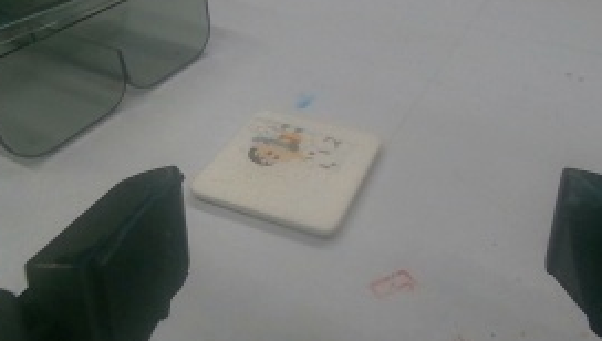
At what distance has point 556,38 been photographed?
27.2 centimetres

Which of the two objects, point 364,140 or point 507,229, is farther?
point 364,140

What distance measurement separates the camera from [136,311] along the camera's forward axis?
72 mm

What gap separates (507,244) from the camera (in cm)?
15.6

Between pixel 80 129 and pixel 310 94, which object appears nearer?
pixel 80 129

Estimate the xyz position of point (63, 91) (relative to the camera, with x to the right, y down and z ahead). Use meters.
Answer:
(-0.094, -0.031, 0.196)

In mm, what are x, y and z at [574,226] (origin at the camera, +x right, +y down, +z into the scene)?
(49, 10, 83)

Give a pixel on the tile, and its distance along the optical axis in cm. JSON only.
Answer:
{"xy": [288, 171], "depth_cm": 18.5}

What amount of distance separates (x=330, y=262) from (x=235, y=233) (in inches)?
1.34

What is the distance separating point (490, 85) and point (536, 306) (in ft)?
0.422

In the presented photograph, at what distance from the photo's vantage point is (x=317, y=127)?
205 millimetres

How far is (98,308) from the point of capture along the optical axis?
0.211ft

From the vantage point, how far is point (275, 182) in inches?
7.09

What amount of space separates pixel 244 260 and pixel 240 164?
4.6cm

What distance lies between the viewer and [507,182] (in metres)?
0.179

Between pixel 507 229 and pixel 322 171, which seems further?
pixel 322 171

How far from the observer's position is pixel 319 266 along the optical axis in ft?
0.498

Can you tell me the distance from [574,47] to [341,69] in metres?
0.136
